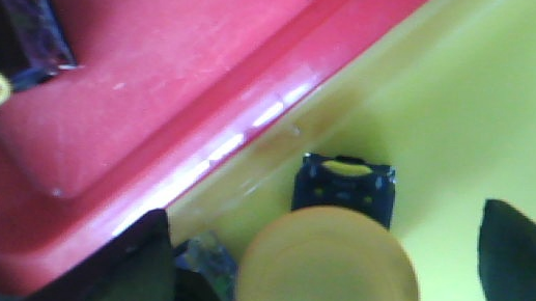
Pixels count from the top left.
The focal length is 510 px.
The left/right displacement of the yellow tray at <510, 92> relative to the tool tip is 5.8 cm right.
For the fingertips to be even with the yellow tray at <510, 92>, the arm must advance 6.1 cm.
